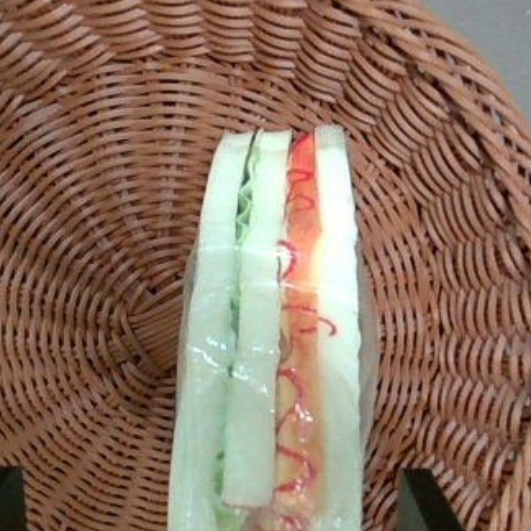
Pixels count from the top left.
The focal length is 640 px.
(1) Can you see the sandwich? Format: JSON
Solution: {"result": true}
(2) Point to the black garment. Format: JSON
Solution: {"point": null}
